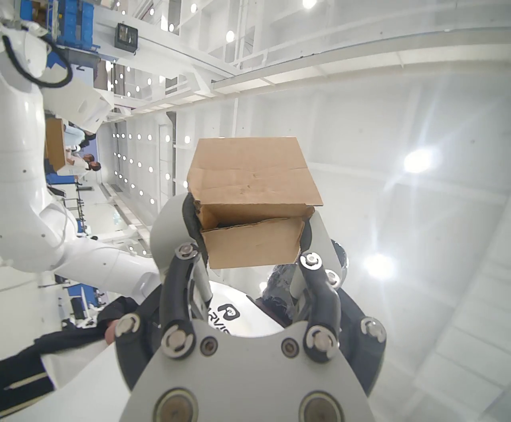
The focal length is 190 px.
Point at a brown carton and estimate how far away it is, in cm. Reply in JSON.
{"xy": [254, 191], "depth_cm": 11.4}
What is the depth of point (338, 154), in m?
5.565
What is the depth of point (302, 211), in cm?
11.3
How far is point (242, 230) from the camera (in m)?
0.116
